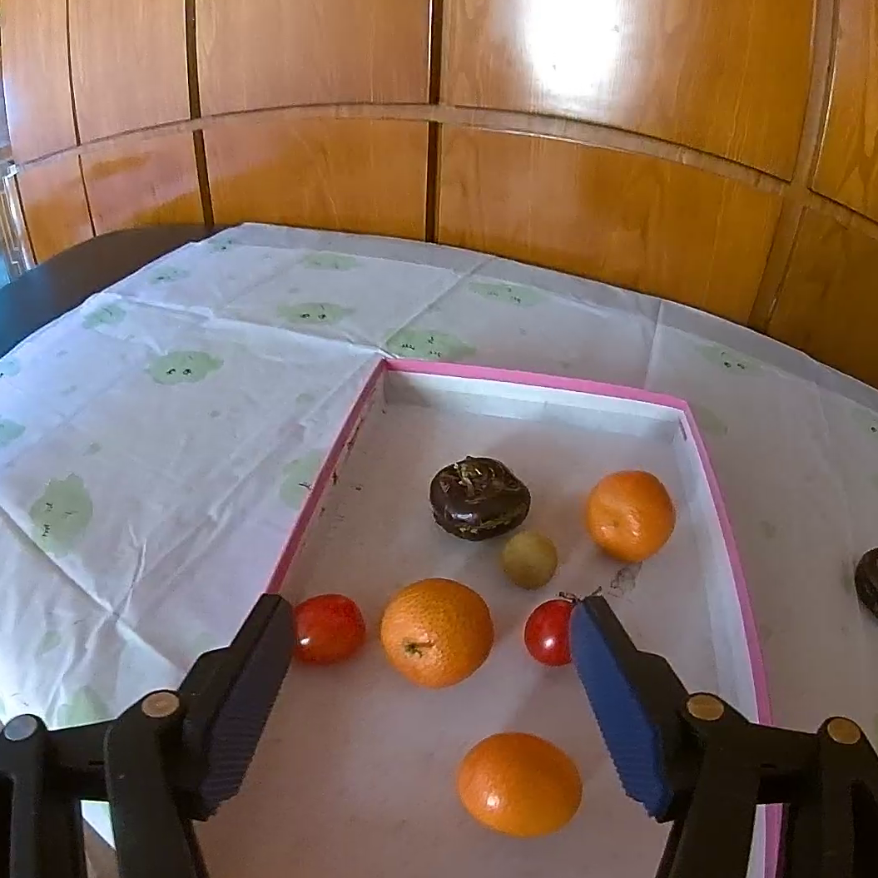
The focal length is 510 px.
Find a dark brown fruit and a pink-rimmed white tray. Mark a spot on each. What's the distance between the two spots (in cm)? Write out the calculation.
Dark brown fruit: at (478, 498), depth: about 22.2 cm
Pink-rimmed white tray: at (684, 547), depth: about 23.2 cm
Offset in the image plane: about 11.0 cm
Depth offset = 23.2 - 22.2 = 1.0 cm
Total distance = sqrt(offset in the image plane^2 + depth offset^2) = sqrt(11.0^2 + 1.0^2) = 11.0 cm
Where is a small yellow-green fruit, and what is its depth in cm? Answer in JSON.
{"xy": [529, 559], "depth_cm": 20.6}
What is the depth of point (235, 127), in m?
0.551
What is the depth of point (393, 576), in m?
0.219
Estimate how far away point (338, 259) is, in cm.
49.6
